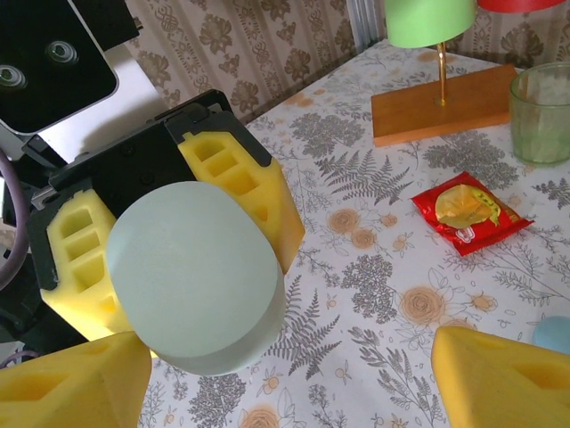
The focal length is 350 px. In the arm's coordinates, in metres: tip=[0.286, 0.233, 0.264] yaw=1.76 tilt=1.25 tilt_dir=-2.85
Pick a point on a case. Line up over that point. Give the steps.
Case: at (191, 272)
Where the gripper would land: (292, 346)
Error right in the image ≈ -0.018 m
Error up in the image ≈ 0.011 m
Image right, in the arm's axes = (cos(yaw), sin(yaw)) = (cos(1.76), sin(1.76)) = (-0.188, 0.982)
Image up, in the arm's axes = (-sin(yaw), cos(yaw)) = (-0.982, -0.188)
Move = error right × image right + error up × image up = -0.018 × (-0.188, 0.982) + 0.011 × (-0.982, -0.188) = (-0.007, -0.020) m
Goal = tip + move = (0.286, 0.233) + (-0.007, -0.020) = (0.279, 0.213) m
Length of the move = √((-0.007)² + (-0.020)²) = 0.021 m
Lined up to begin with (within 0.02 m)? 0.021 ≥ 0.02, so no
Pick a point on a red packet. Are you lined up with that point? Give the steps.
Red packet: at (468, 209)
Where the gripper would land: (292, 346)
Error right in the image ≈ 0.137 m
Error up in the image ≈ 0.230 m
Image right, in the arm's axes = (cos(yaw), sin(yaw)) = (cos(1.76), sin(1.76)) = (-0.188, 0.982)
Image up, in the arm's axes = (-sin(yaw), cos(yaw)) = (-0.982, -0.188)
Move = error right × image right + error up × image up = 0.137 × (-0.188, 0.982) + 0.230 × (-0.982, -0.188) = (-0.252, 0.091) m
Goal = tip + move = (0.286, 0.233) + (-0.252, 0.091) = (0.034, 0.324) m
Length of the move = √((-0.252)² + 0.091²) = 0.268 m
Lined up (within 0.02 m)? 0.268 ≥ 0.02, so no
